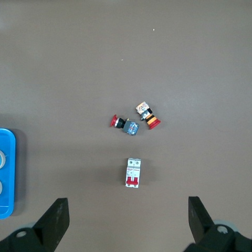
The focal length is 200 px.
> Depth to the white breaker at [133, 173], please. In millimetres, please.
The range from the camera to the white breaker at [133, 173] is 542 millimetres.
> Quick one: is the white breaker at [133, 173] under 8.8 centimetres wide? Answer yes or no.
yes
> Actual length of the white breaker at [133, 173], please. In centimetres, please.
Taking its longest dimension, the white breaker at [133, 173] measures about 7.7 centimetres.
